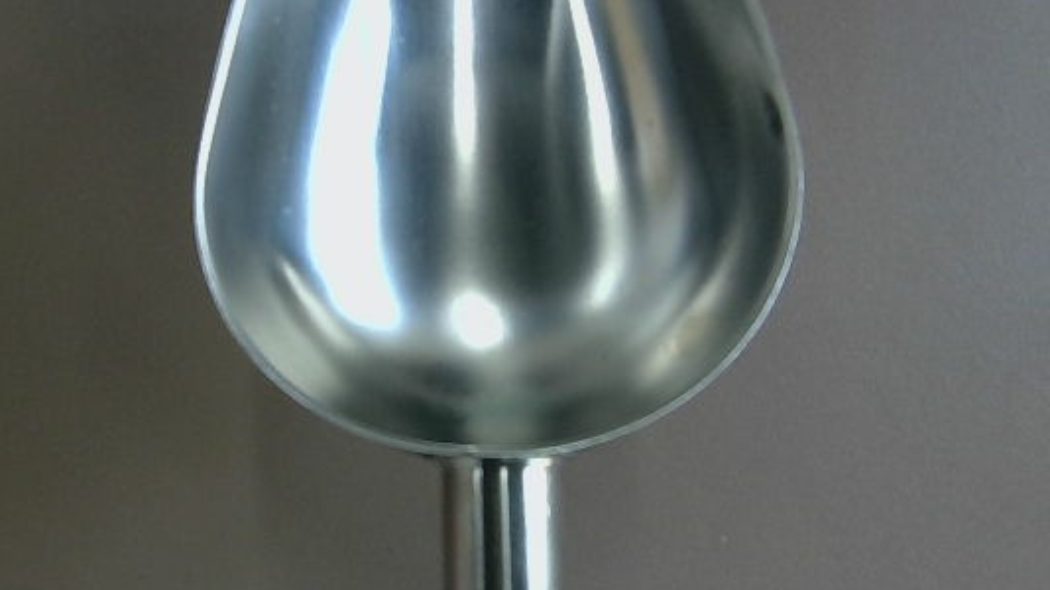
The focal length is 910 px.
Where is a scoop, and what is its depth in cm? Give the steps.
Pixel: (496, 213)
Endpoints: (223, 312), (765, 312)
Span in the image = 765 - 223 = 542 px
Real span ≈ 10.0 cm
Depth = focal length × real span / span in the image = 910 × 10.0 / 542 = 16.8 cm
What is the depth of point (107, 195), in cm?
22.9
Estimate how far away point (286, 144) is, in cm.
17.4
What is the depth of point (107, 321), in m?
0.230
